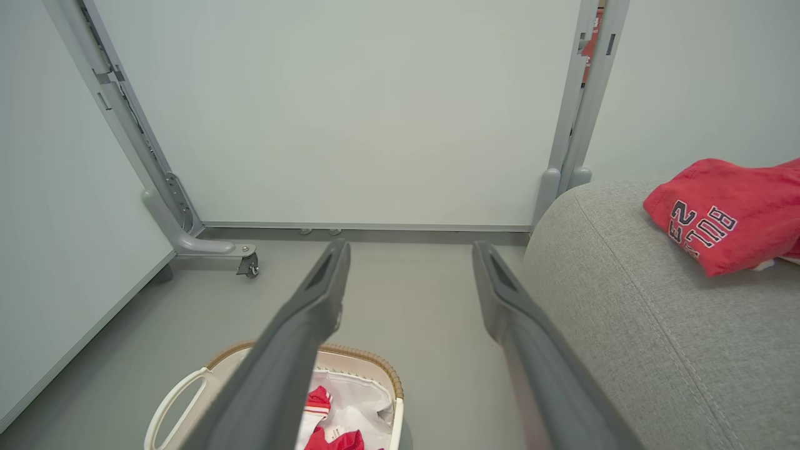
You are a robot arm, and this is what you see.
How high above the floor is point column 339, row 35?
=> Measured up from the floor, point column 339, row 35 is at 51.4 centimetres.
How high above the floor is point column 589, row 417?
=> Measured up from the floor, point column 589, row 417 is at 48.3 centimetres.
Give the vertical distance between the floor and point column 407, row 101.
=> Point column 407, row 101 is 38.5 centimetres above the floor.
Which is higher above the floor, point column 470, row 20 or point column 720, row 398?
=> The one that's higher is point column 470, row 20.
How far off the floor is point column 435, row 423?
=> Measured up from the floor, point column 435, row 423 is at 0.0 centimetres.
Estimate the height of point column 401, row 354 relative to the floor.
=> Point column 401, row 354 is 0.0 centimetres above the floor.
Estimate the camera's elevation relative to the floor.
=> The camera is 54.6 centimetres above the floor.
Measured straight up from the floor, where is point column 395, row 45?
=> Relative to the floor, the height of point column 395, row 45 is 49.0 centimetres.
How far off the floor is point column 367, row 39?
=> Point column 367, row 39 is 50.5 centimetres above the floor.
